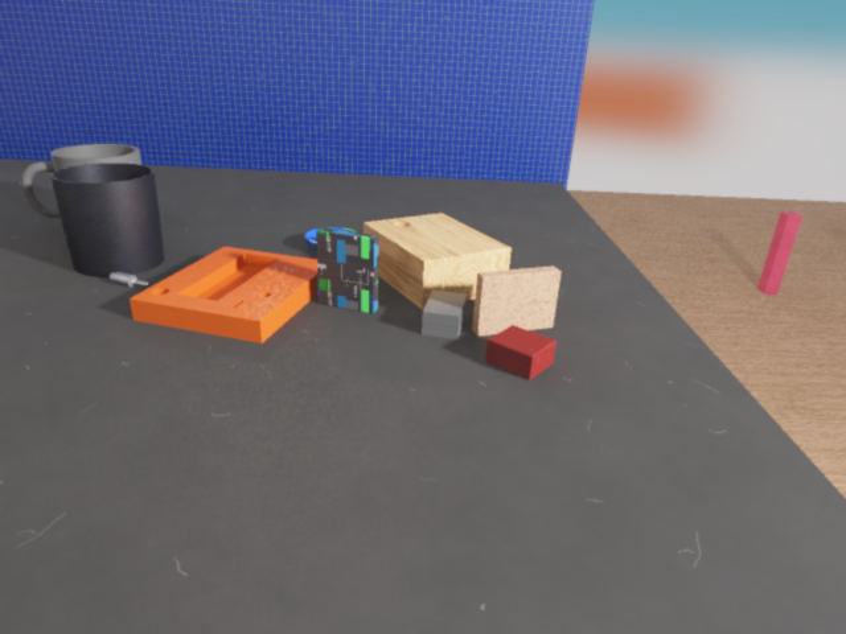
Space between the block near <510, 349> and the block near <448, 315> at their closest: 37 mm
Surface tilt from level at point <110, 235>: 88 degrees
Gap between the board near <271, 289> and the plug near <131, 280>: 27 mm
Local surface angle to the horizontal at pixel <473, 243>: 0 degrees
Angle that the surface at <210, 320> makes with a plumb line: 1 degree
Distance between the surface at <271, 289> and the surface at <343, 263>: 64 mm
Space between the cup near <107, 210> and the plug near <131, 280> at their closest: 10 mm
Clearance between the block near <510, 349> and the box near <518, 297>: 21 mm
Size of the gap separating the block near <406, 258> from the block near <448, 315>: 8 mm
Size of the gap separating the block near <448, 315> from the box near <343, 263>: 46 mm
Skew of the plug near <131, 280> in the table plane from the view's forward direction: 69 degrees
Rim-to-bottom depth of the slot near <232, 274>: 13 mm
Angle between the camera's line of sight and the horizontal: 26 degrees
